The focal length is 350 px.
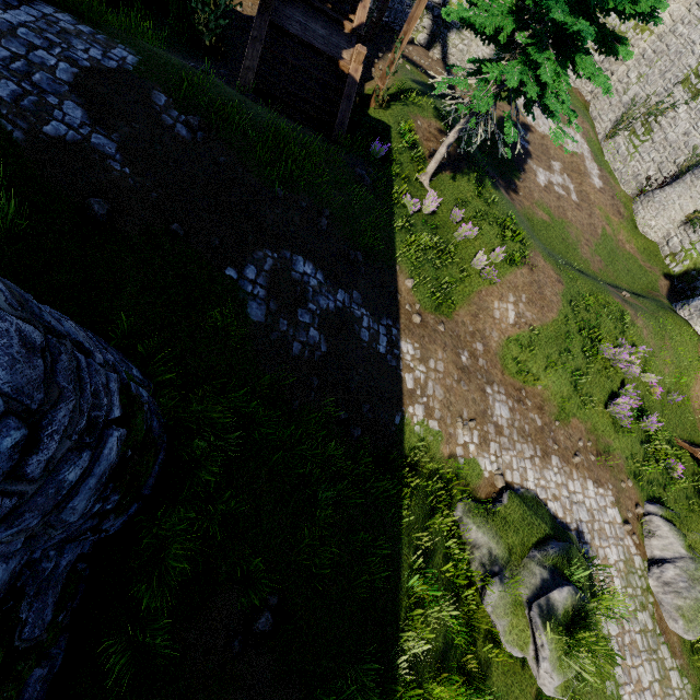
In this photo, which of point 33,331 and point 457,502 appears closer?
point 33,331

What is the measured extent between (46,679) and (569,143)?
33.1 metres

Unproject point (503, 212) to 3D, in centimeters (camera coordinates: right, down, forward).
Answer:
(665, -594, 1514)

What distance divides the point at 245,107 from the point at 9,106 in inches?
189

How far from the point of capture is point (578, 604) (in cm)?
786

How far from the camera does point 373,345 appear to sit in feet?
29.7

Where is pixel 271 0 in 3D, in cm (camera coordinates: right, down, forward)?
(-224, -999, 1001)

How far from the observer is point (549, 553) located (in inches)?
342

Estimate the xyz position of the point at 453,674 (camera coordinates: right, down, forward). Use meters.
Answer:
(2.03, 6.37, 6.88)

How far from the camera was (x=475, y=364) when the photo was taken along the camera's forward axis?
447 inches

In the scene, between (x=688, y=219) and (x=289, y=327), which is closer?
(x=289, y=327)

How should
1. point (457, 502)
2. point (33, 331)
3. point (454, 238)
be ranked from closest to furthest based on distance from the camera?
1. point (33, 331)
2. point (457, 502)
3. point (454, 238)

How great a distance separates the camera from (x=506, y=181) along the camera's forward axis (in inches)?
734

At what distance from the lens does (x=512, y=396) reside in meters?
11.7

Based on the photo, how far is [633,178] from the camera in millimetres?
26250

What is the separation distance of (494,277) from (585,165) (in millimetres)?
19017

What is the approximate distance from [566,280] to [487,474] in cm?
994

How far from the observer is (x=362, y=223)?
32.3ft

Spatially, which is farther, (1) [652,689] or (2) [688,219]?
(2) [688,219]

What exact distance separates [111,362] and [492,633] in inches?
378

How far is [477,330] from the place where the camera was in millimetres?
12047

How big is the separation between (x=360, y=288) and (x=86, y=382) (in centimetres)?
702

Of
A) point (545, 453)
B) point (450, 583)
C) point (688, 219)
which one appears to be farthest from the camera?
point (688, 219)
